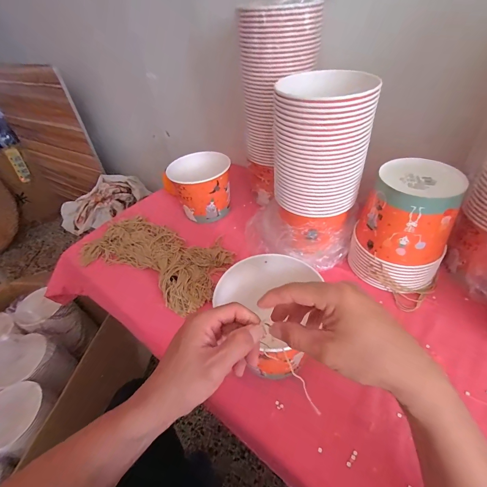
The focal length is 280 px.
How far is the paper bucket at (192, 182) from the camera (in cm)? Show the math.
Edge pixels: (198, 152), (198, 223)
True size ≈ 18.7 cm
Apparent size = 223 − 152 = 71 px
Depth = focal length × true size ÷ apparent size = 280 × 18.7 ÷ 71 = 73.7 cm
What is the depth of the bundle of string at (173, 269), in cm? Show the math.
Edge pixels: (95, 239), (211, 299)
True size ≈ 29.9 cm
Apparent size = √((211 − 95)² + (299 − 239)²) = 131 px
Depth = focal length × true size ÷ apparent size = 280 × 29.9 ÷ 131 = 63.9 cm
